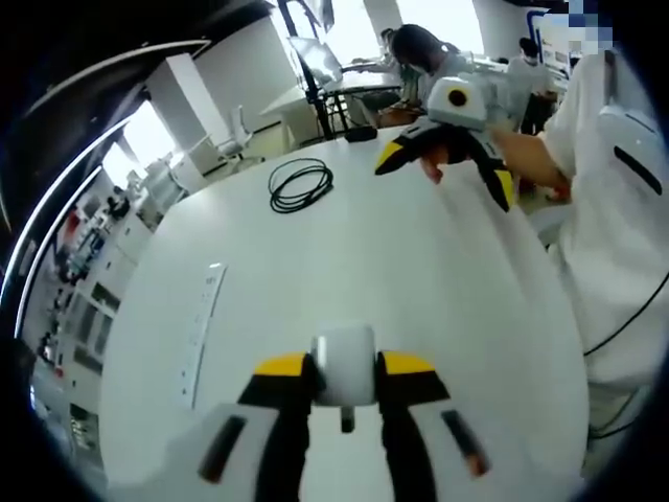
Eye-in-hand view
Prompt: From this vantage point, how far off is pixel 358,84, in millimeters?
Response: About 568 millimeters.

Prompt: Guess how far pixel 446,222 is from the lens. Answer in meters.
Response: The camera is 0.321 meters from pixel 446,222.

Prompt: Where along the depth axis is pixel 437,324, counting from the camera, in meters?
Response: Approximately 0.233 meters.

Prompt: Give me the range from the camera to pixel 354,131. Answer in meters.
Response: Looks like 0.584 meters.

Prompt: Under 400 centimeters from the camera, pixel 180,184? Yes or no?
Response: yes

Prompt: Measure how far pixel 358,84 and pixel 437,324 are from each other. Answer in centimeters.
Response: Around 71.8 centimeters.

